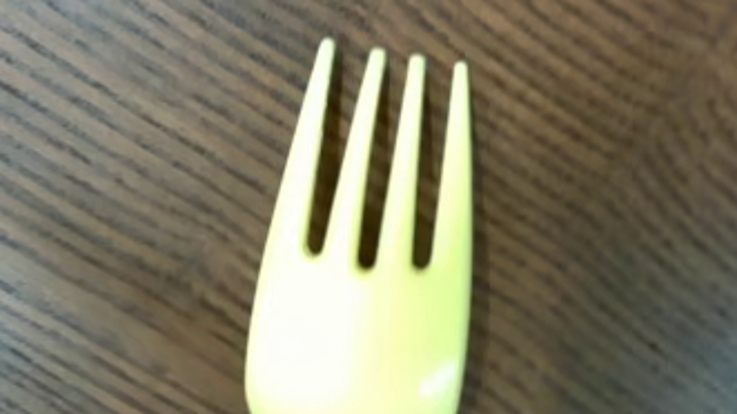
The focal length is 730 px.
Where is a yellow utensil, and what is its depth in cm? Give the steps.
Position in the image: (355, 370)
Edge pixels: (261, 275), (467, 309)
Apparent size = √((467 − 261)² + (309 − 275)²) = 209 px
True size ≈ 2.6 cm
Distance from the camera = focal length × true size ÷ apparent size = 730 × 2.6 ÷ 209 = 9.1 cm
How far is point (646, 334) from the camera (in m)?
0.096
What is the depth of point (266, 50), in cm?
8.7
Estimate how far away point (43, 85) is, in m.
0.089
